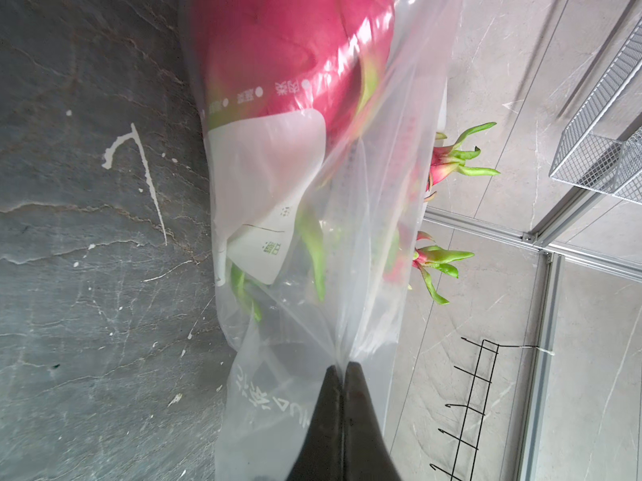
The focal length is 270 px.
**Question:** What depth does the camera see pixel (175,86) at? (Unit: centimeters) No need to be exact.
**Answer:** 16 cm.

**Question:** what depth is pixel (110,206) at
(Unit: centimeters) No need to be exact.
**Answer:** That's 15 cm.

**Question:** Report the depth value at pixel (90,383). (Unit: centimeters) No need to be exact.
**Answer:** Around 17 cm.

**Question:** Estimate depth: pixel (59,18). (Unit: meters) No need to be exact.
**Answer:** About 0.11 m from the camera.

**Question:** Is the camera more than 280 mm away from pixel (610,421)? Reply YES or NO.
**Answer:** YES

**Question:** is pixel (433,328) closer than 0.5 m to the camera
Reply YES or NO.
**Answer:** NO

